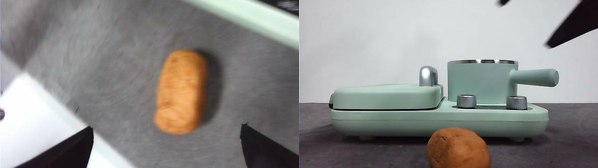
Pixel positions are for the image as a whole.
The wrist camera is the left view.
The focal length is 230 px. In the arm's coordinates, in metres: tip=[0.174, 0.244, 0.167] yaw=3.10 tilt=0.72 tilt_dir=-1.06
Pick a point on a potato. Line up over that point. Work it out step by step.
Potato: pixel (181, 92)
Going straight down, the gripper lands at: (222, 132)
Error right in the picture ≈ -0.029 m
Error up in the picture ≈ 0.038 m
Picture right, in the arm's axes = (cos(yaw), sin(yaw)) = (cos(3.10), sin(3.10)) = (-0.999, 0.042)
Picture up, in the arm's axes = (-sin(yaw), cos(yaw)) = (-0.042, -0.999)
Move = error right · picture right + error up · picture up = -0.029 · (-0.999, 0.042) + 0.038 · (-0.042, -0.999) = (0.027, -0.039) m
Goal = tip + move = (0.174, 0.244) + (0.027, -0.039) = (0.201, 0.205) m
Length of the move = √(0.027² + (-0.039)²) = 0.047 m
Lined up before the move (within 0.02 m)? 0.047 ≥ 0.02, so no
